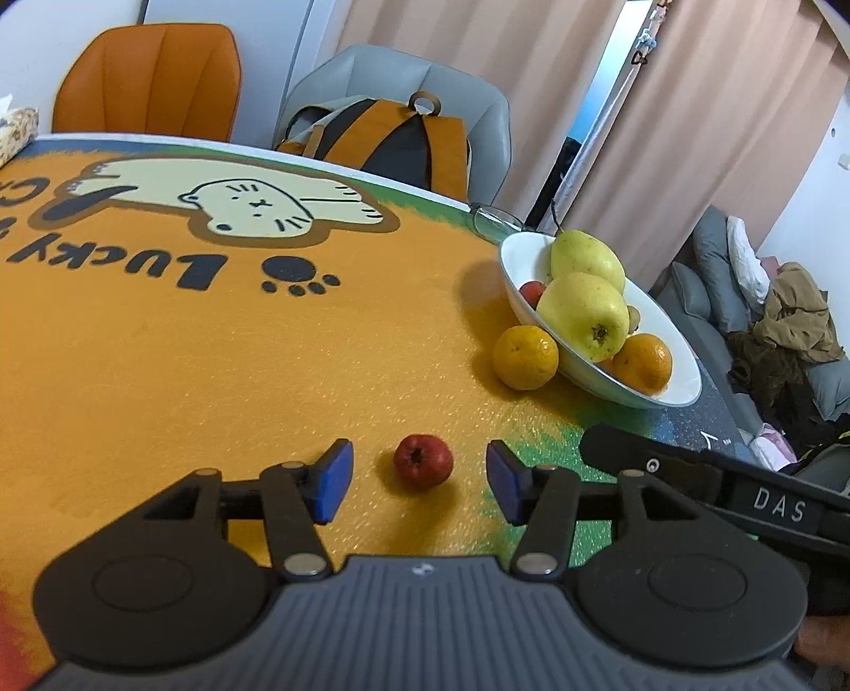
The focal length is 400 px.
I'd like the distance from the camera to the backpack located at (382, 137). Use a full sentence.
Looking through the camera, the backpack located at (382, 137) is about 0.614 meters away.

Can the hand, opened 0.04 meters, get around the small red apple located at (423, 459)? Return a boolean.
true

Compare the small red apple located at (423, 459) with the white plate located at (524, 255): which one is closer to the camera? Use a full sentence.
Depth-wise, of the small red apple located at (423, 459) and the white plate located at (524, 255), the nearer is the small red apple.

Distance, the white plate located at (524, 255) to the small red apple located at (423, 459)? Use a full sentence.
Between the white plate located at (524, 255) and the small red apple located at (423, 459), the distance is 0.228 meters.

